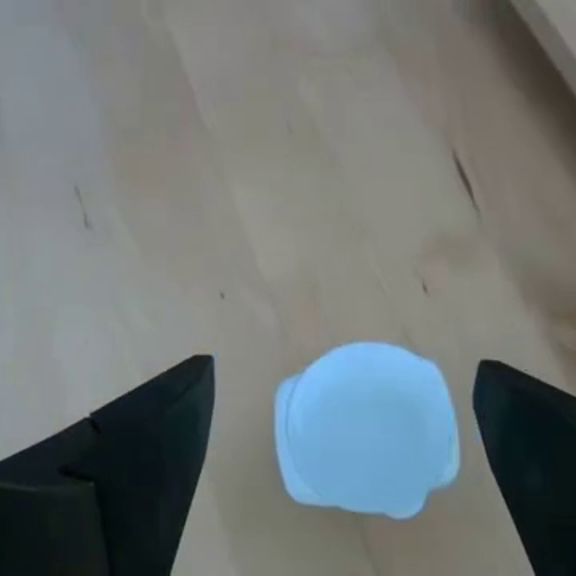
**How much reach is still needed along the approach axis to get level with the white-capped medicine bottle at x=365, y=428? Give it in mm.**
around 6 mm

